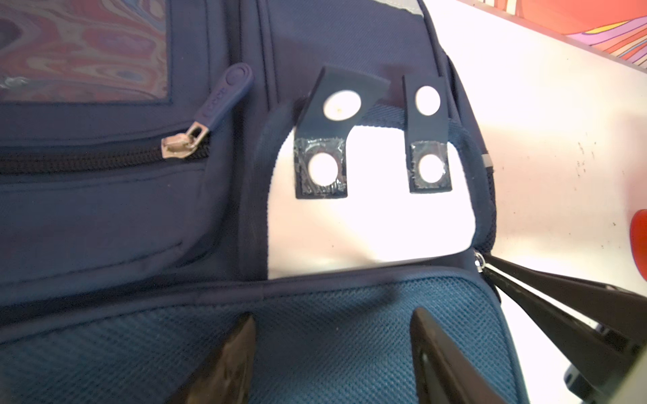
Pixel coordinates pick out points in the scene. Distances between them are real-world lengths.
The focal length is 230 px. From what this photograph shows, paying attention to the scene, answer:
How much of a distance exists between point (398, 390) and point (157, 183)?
0.118m

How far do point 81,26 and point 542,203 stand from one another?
1.389ft

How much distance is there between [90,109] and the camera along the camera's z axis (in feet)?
0.289

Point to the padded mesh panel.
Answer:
(140, 343)

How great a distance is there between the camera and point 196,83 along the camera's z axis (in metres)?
0.100

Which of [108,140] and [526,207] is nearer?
[108,140]

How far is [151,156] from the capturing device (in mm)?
87

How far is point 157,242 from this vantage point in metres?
0.081

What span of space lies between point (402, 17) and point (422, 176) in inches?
4.30

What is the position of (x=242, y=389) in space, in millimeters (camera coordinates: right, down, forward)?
(-28, 61, 77)

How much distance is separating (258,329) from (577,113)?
490 mm

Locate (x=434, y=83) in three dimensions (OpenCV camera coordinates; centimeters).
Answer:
(6.3, -6.2, 13.1)

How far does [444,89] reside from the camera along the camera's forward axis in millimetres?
133

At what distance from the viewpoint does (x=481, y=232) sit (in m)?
0.132

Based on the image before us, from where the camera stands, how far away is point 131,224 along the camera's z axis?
0.264 ft

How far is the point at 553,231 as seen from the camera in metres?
0.280

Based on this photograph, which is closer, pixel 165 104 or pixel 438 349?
pixel 438 349

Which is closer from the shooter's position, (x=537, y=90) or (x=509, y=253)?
(x=509, y=253)
